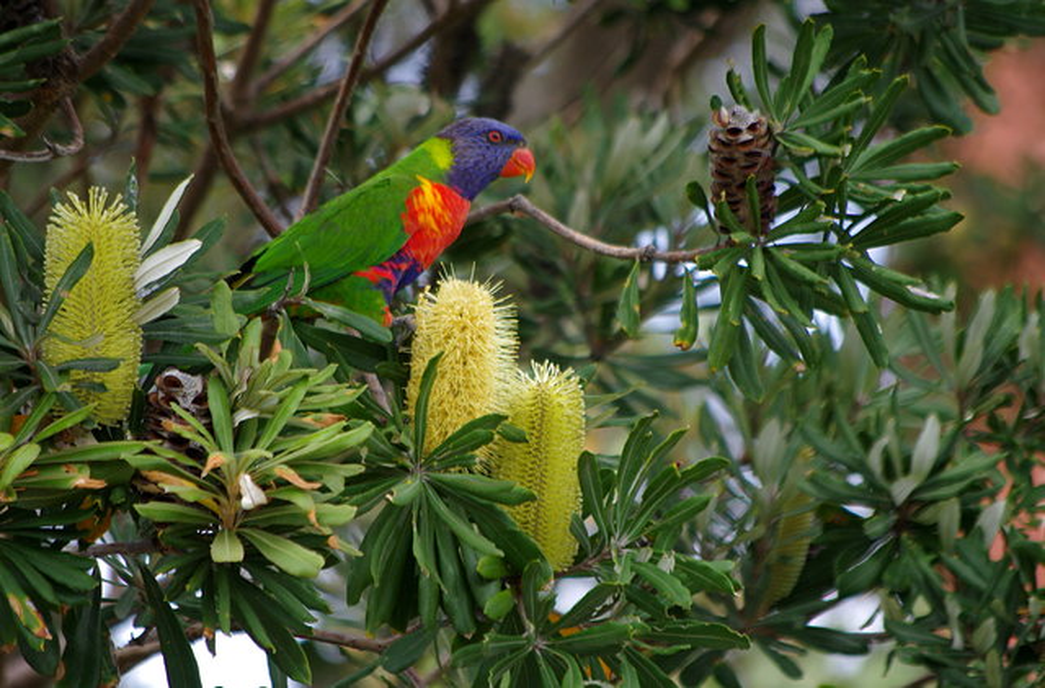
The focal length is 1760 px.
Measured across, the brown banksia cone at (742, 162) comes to 33 millimeters.
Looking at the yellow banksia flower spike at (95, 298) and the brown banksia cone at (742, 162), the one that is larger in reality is the yellow banksia flower spike.
